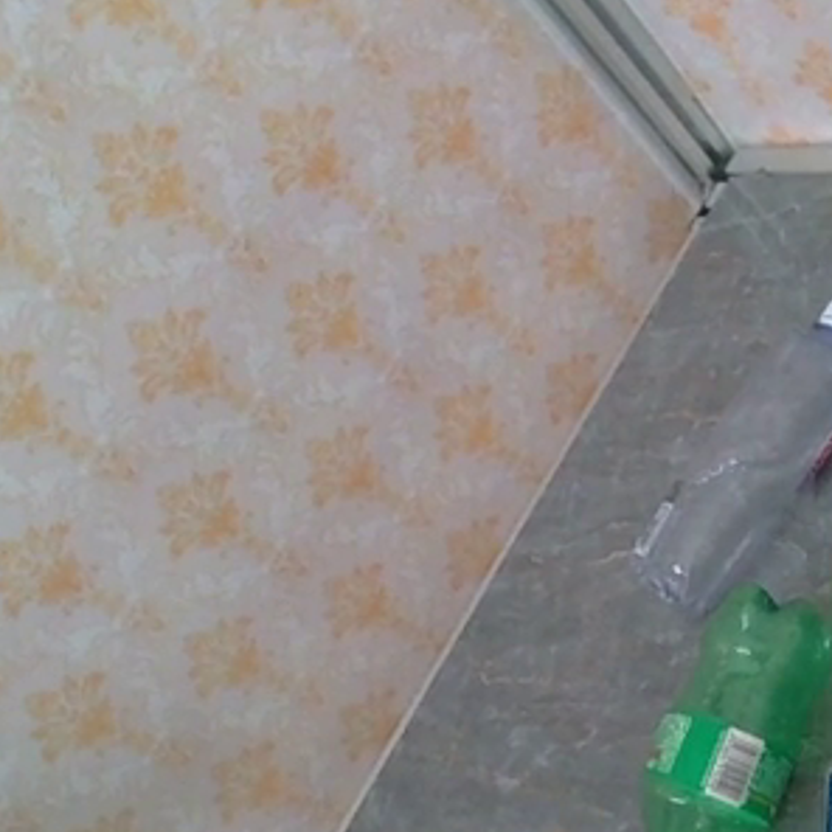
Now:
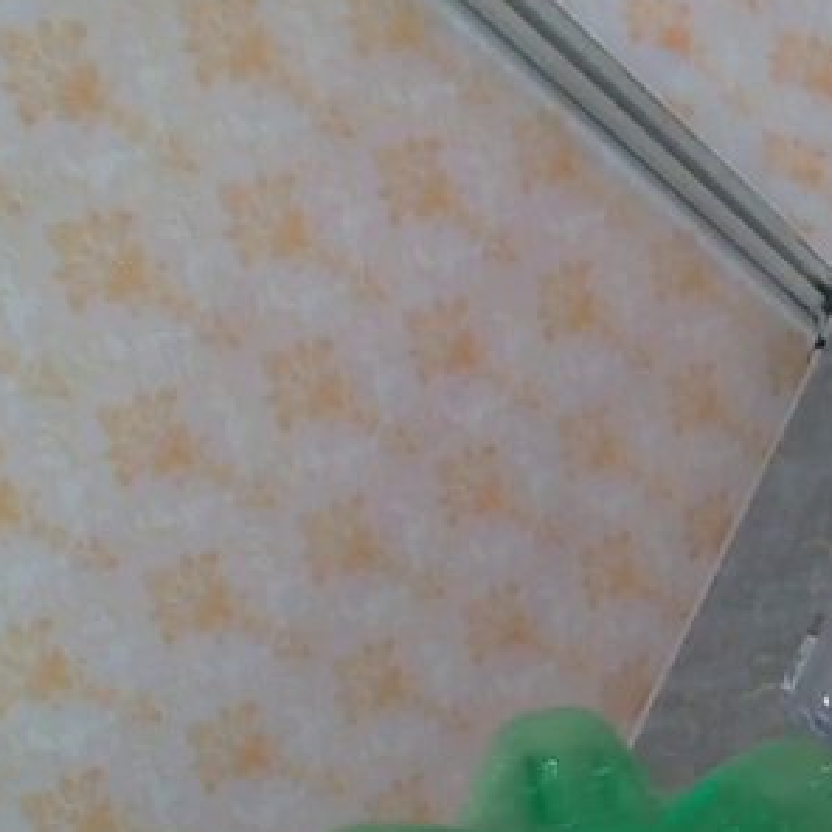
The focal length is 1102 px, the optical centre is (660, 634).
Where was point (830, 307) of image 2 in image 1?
[717, 175]
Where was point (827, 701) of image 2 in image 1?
[678, 569]
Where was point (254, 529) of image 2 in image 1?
[76, 332]
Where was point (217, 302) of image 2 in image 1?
[42, 64]
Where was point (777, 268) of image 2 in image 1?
[667, 125]
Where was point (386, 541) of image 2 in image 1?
[226, 363]
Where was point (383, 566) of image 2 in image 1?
[221, 390]
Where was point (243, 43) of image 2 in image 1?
out of view
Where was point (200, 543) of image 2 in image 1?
[12, 341]
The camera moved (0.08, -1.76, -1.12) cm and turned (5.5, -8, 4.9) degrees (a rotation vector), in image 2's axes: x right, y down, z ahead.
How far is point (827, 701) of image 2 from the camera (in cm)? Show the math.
In image 1: (678, 569)
Lens distortion: small
Without the rotation = (678, 569) rotated by (-5.5, 8, -4.9) degrees = (832, 667)
Disparity in y = 667 - 701 = -34 px
Pixels from centre = 667 - 634 = 33 px
Depth = (focal length * move down - pixels from centre * move ahead) / disparity = (1102 * (-1.76) - 33 * (-1.12)) / (-34) = (-1939.52 - (-36.96)) / (-34) = -1902.56 / (-34) = 56.0 cm
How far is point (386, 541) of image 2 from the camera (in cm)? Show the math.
In image 1: (226, 363)
Lens distortion: small
Without the rotation = (226, 363) rotated by (-5.5, 8, -4.9) degrees = (386, 511)
Disparity in y = 511 - 541 = -30 px
Pixels from centre = 511 - 634 = -123 px
Depth = (focal length * move down - pixels from centre * move ahead) / disparity = (1102 * (-1.76) - (-123) * (-1.12)) / (-30) = (-1939.52 - 137.76) / (-30) = -2077.28 / (-30) = 69.2 cm
